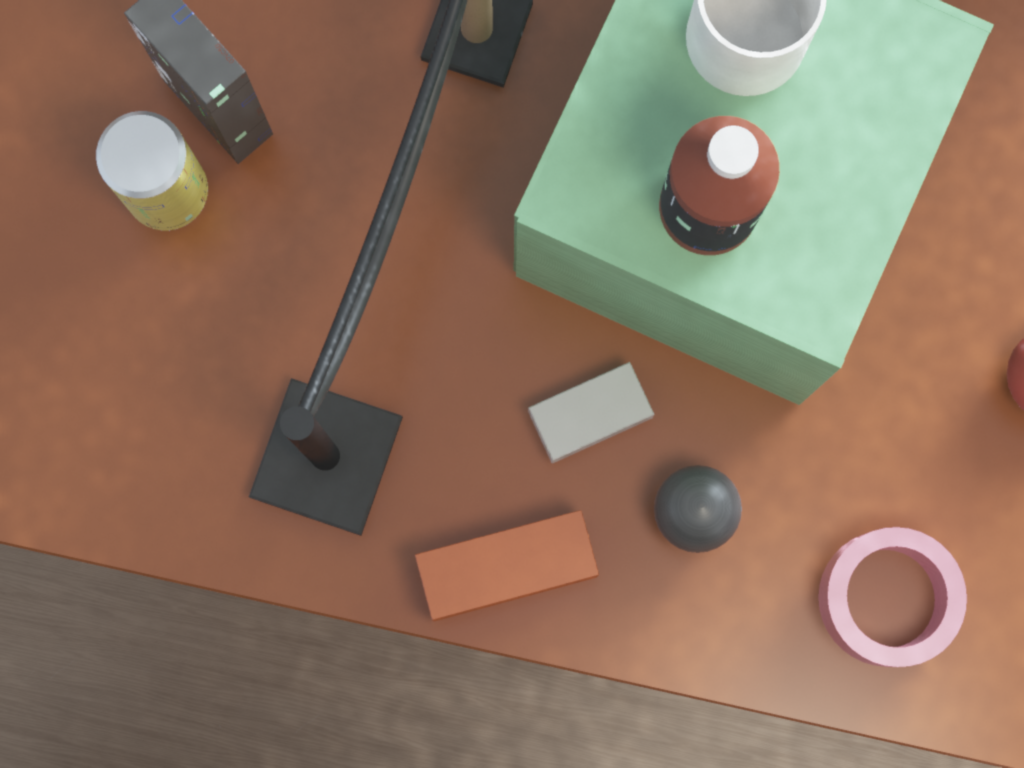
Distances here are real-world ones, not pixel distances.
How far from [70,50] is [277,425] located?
1.149 ft

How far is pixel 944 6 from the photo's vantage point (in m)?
1.46

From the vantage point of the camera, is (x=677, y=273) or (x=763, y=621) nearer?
(x=677, y=273)

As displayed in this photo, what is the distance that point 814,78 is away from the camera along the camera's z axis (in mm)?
1450

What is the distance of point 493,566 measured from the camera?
1560mm

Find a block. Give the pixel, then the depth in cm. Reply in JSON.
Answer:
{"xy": [507, 565], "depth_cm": 156.0}

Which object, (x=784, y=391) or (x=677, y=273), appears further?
(x=784, y=391)

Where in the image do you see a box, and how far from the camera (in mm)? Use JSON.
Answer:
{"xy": [201, 74], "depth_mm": 1476}

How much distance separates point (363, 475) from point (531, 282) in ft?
0.66

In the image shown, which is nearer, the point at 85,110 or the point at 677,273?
the point at 677,273

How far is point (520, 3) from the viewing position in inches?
65.04

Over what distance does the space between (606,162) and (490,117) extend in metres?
0.24

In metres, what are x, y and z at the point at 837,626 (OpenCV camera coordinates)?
(0.244, 0.182, 1.553)

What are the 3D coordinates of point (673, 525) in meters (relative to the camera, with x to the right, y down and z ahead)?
(0.121, 0.106, 1.555)

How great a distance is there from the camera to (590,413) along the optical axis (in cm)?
159.6

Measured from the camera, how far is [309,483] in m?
1.60

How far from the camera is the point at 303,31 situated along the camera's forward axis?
1.66 m

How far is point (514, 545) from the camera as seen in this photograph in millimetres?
1562

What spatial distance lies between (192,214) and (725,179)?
0.51 meters
